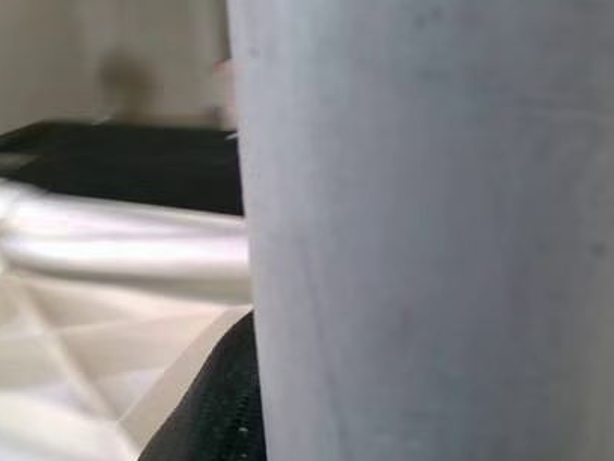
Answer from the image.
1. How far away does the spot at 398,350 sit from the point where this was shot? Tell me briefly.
Somewhere near 5.0 centimeters.
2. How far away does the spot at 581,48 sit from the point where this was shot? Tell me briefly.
Somewhere near 4.3 centimeters.
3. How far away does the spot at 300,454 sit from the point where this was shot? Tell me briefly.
Somewhere near 5.5 centimeters.
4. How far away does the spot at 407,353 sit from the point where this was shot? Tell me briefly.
Somewhere near 5.0 centimeters.
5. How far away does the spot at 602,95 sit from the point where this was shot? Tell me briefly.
Somewhere near 4.4 centimeters.
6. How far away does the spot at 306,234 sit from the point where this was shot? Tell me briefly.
Somewhere near 5.2 centimeters.
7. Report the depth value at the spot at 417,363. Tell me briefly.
5.0 centimeters.
